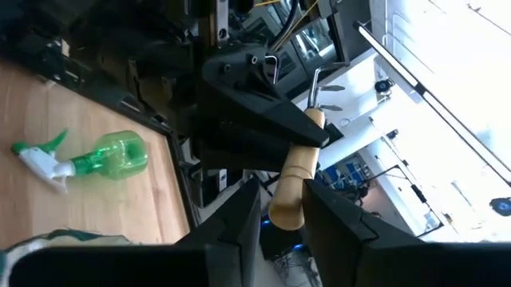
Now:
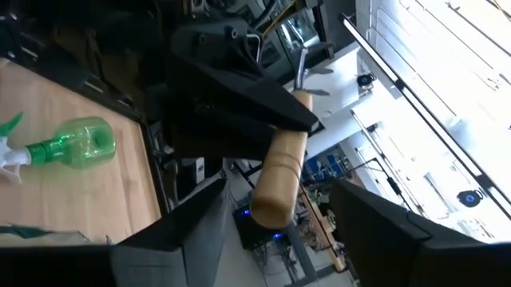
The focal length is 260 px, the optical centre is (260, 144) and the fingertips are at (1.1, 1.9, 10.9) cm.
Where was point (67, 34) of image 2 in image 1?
[110, 59]
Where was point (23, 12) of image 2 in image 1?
[74, 41]
